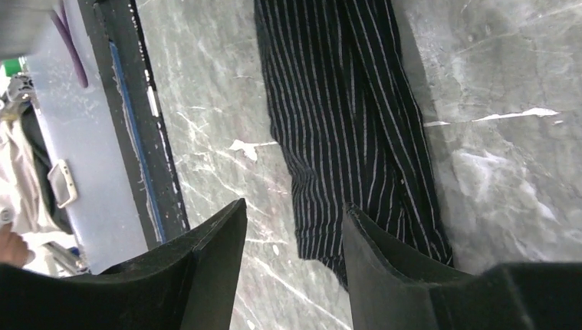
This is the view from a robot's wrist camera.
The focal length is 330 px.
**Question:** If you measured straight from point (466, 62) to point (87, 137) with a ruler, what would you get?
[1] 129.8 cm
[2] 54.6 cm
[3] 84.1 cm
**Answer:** [2] 54.6 cm

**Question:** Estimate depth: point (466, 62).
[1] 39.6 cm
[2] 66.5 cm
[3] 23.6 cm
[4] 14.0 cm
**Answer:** [4] 14.0 cm

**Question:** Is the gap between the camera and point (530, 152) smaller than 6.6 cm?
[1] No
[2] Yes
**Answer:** [1] No

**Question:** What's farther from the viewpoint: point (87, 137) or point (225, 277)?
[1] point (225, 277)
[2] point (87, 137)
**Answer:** [2] point (87, 137)

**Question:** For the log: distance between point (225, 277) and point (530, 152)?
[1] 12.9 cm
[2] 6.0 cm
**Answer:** [1] 12.9 cm

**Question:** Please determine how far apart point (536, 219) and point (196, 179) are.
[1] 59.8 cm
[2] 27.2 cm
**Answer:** [2] 27.2 cm

